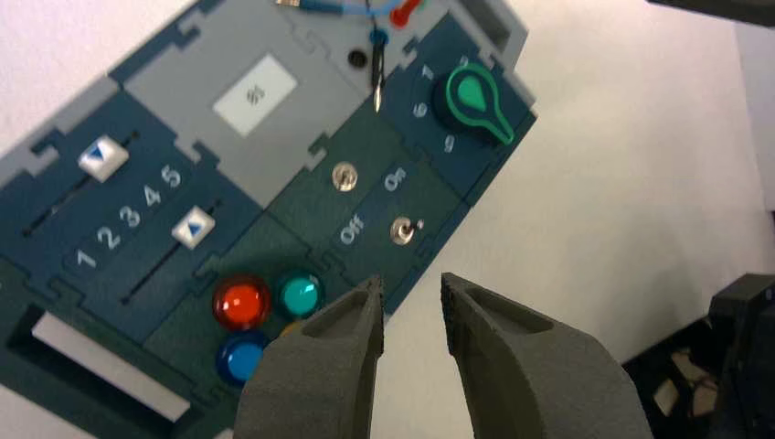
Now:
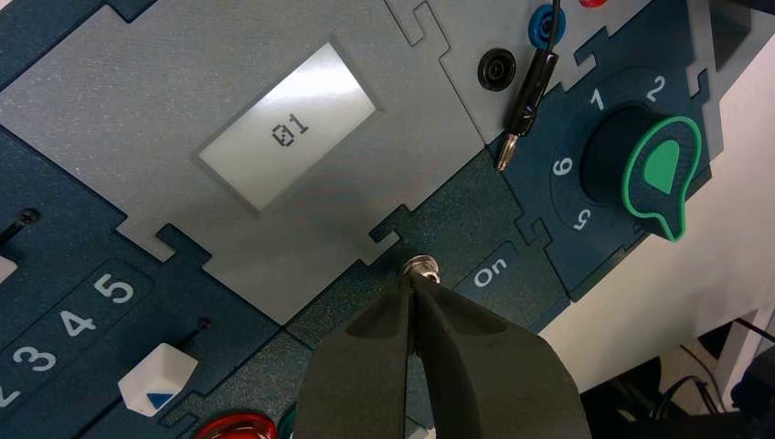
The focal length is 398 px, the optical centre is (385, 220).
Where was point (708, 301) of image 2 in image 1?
[679, 290]
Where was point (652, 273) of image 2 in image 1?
[608, 258]
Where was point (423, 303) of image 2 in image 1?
on the gripper
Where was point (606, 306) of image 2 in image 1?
[578, 287]
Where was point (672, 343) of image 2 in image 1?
[662, 333]
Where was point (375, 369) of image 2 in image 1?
on the gripper
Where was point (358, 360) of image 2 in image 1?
on the gripper
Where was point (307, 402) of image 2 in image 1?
on the gripper
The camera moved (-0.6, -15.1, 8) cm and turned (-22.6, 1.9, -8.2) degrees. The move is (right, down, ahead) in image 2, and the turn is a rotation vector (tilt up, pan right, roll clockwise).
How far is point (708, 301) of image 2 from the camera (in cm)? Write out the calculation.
In image 1: (679, 290)
Lens distortion: small
Without the rotation = (679, 290) rotated by (22.6, -1.9, 8.2) degrees = (655, 171)
Parallax in y = 171 - 301 = -130 px
Pixels from centre = 171 - 220 = -49 px
Depth = (focal length × move down - pixels from centre × move ahead) / parallax = (398 × (-15.1) - (-49) × 8) / (-130) = (-6009.8 - (-392)) / (-130) = -5617.8 / (-130) = 43.2 cm
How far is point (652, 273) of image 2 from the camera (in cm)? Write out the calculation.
In image 1: (608, 258)
Lens distortion: small
Without the rotation = (608, 258) rotated by (22.6, -1.9, 8.2) degrees = (600, 130)
Parallax in y = 130 - 273 = -143 px
Pixels from centre = 130 - 220 = -90 px
Depth = (focal length × move down - pixels from centre × move ahead) / parallax = (398 × (-15.1) - (-90) × 8) / (-143) = (-6009.8 - (-720)) / (-143) = -5289.8 / (-143) = 37.0 cm
